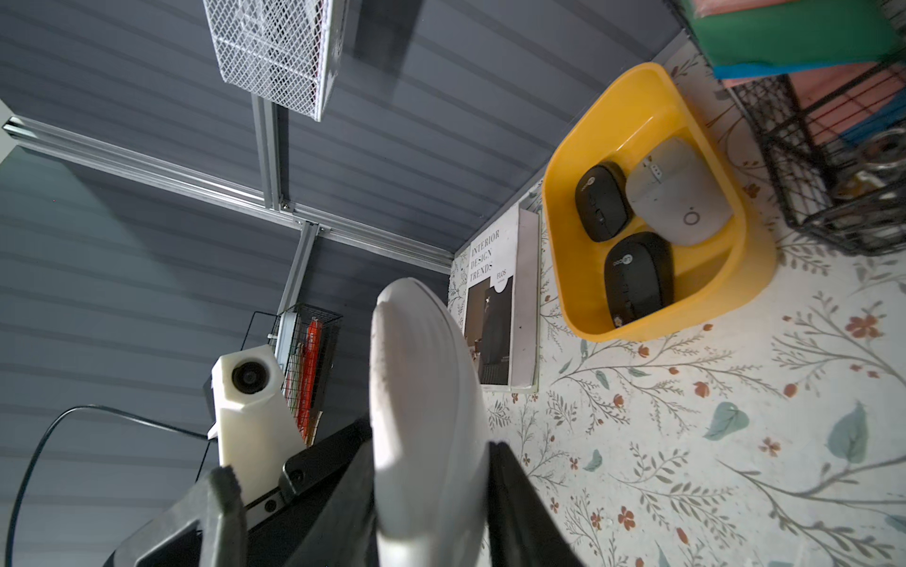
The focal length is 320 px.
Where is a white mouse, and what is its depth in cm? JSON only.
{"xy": [675, 193], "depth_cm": 27.3}
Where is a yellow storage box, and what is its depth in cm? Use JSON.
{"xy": [725, 268], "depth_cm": 20.6}
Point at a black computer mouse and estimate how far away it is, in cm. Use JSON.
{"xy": [640, 258], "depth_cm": 30.1}
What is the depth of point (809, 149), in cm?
22.4
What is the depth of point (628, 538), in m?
0.282
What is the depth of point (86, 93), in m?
0.537
